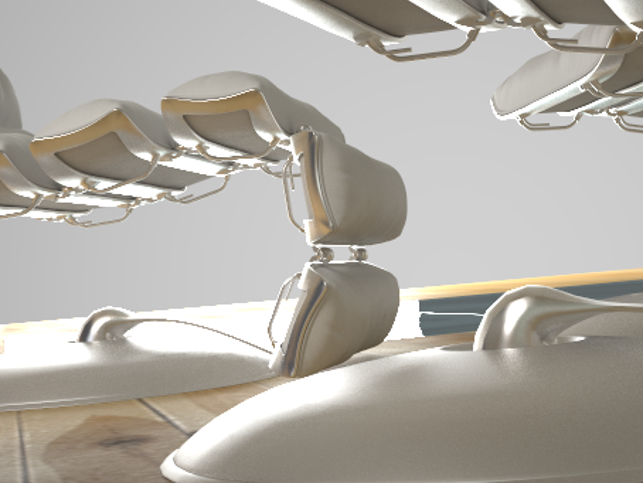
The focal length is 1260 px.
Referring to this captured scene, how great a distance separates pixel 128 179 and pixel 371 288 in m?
0.36

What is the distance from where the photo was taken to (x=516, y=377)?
0.82 m

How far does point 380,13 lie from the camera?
1088 mm

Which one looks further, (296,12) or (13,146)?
(13,146)

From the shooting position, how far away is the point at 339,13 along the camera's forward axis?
1055 mm

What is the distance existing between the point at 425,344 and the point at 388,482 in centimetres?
137

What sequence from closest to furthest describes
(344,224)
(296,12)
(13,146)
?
1. (296,12)
2. (344,224)
3. (13,146)

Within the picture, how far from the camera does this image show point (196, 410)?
1.35m

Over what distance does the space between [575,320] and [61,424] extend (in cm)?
62

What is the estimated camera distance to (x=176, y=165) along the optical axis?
1.73m

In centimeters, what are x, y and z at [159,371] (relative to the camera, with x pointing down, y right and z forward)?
(16, -20, 160)

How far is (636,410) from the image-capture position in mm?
749

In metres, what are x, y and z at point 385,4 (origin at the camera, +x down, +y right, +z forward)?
(-0.20, 0.05, 1.05)

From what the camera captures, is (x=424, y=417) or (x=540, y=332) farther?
(x=540, y=332)

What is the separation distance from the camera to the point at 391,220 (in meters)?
1.81

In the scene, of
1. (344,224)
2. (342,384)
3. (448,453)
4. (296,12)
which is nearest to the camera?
(448,453)

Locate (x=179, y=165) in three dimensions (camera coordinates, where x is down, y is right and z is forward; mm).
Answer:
(-104, -192, 1737)

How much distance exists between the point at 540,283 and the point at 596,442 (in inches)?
206

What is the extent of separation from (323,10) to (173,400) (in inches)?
24.2

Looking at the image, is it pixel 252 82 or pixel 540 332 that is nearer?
pixel 540 332

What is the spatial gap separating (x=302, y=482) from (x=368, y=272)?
1.08 meters

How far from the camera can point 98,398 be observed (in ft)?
5.08

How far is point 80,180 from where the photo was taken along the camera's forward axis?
1620 mm
